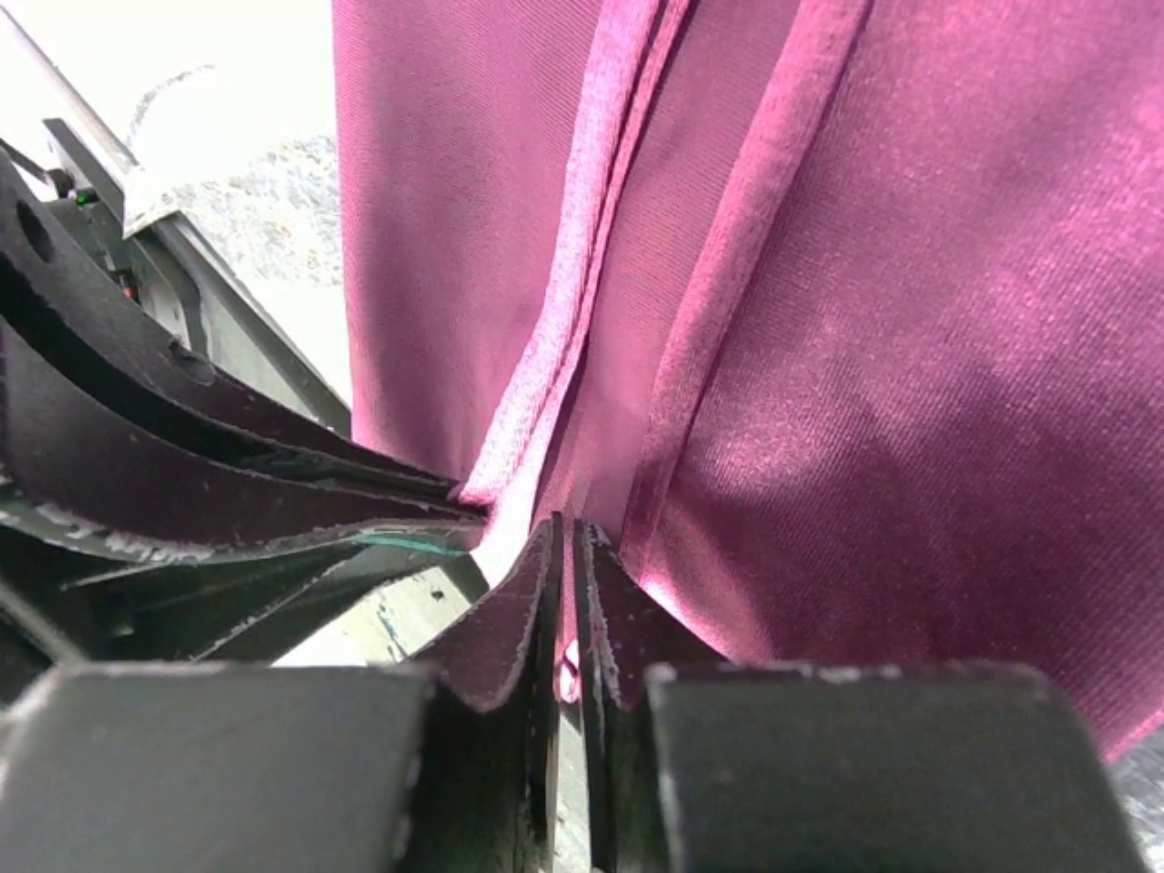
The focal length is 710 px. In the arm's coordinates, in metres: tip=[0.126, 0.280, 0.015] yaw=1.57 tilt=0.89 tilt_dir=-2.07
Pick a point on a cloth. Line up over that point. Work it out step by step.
Cloth: at (761, 286)
Spot straight below the gripper: (570, 537)
Gap right in the image: about 0.037 m
Gap up in the image: about 0.061 m
Image right, in the arm's axes = (cos(yaw), sin(yaw)) = (cos(1.57), sin(1.57)) = (0.001, 1.000)
Image up, in the arm's axes = (-sin(yaw), cos(yaw)) = (-1.000, 0.001)
Move = gap right * image right + gap up * image up = 0.037 * (0.001, 1.000) + 0.061 * (-1.000, 0.001) = (-0.061, 0.037) m
Goal = tip + move = (0.126, 0.280) + (-0.061, 0.037) = (0.065, 0.317) m
Distance to move = sqrt((-0.061)^2 + 0.037^2) = 0.071 m
Lined up already (within 0.02 m)? 0.071 >= 0.02, so no
